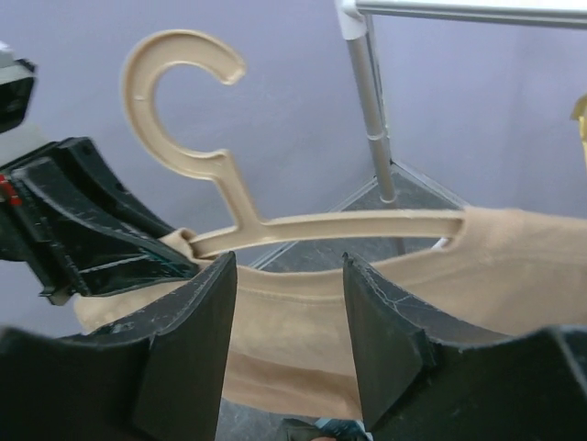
- the fabric at <510, 276> side-to-side offset relative to the gripper: right 4.9 inches
- forward gap from fingertips along the tool axis to the fabric at <510, 276>: 0.8 inches
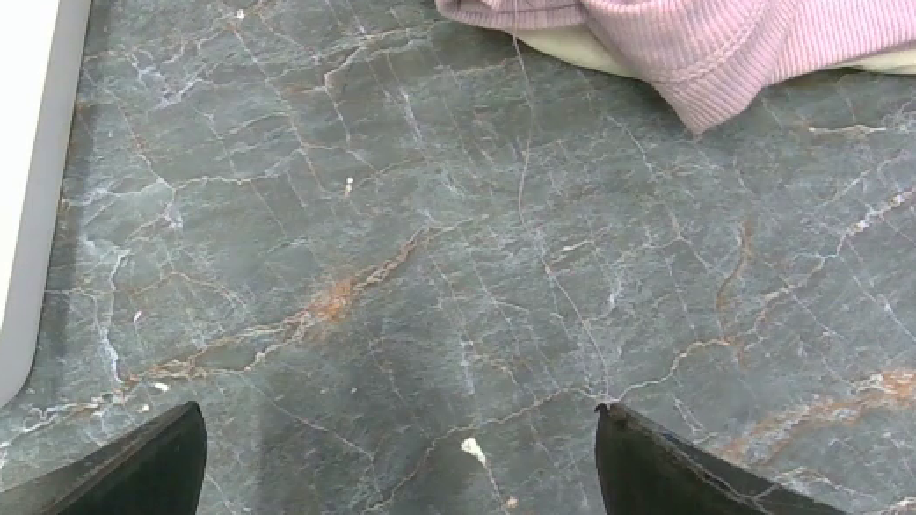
- the pink garment at <716, 11> side-to-side offset relative to the gripper: right 3.1 inches
- forward gap from fingertips along the tool axis to the pink garment at <716, 11>: 3.4 inches
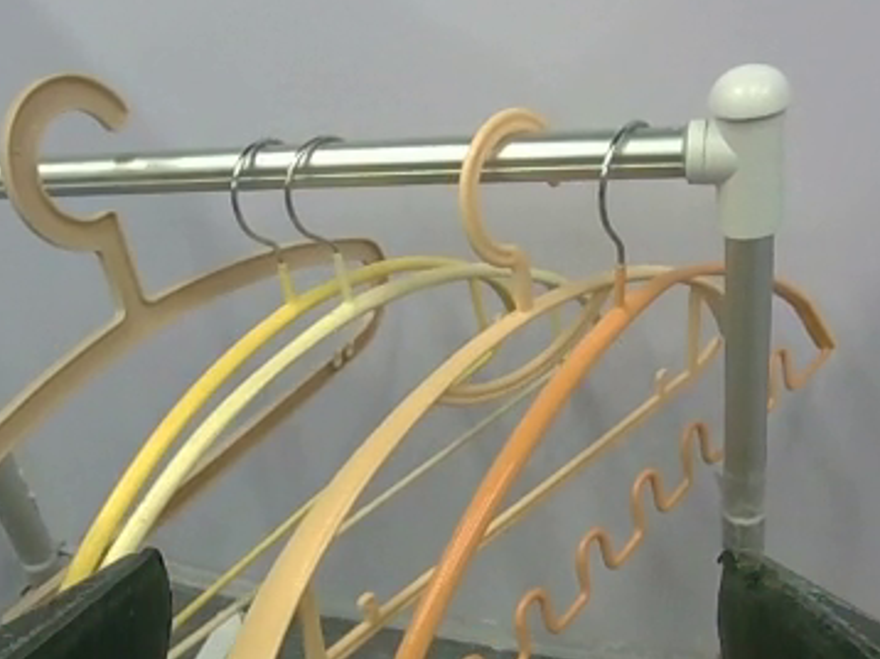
- the whole hook at <237, 165> side-to-side offset relative to the gripper: left 3.7 inches
- forward gap from fingertips along the tool axis to the rack at <728, 148>: 9.6 inches
